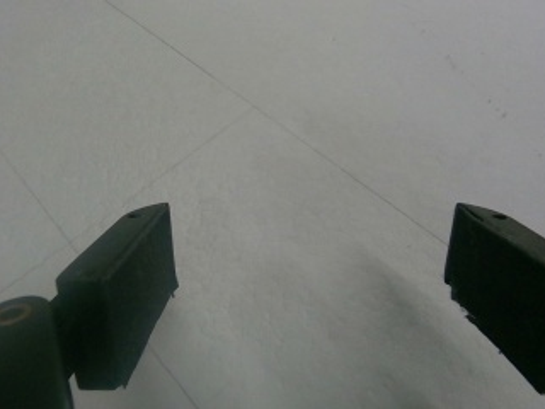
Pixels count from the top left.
Depth to pixel 472,230, please. Use millimeters. Digits only. 84
Depth to pixel 355,57, please. Use millimeters. Digits only. 186
Depth to pixel 5,186, please. Use millimeters. Digits only. 154
Depth to pixel 17,36, please. Use millimeters. Digits only. 203
Depth to pixel 395,322, please. Use millimeters. Digits only. 121
Depth to pixel 414,87, please. Use millimeters. Digits only. 174
Tell me the distance from the camera to pixel 441,23. Use millimeters. Digits only. 198
Estimate the true distance between pixel 441,23 and pixel 395,322. Use millimeters. Digits only. 166
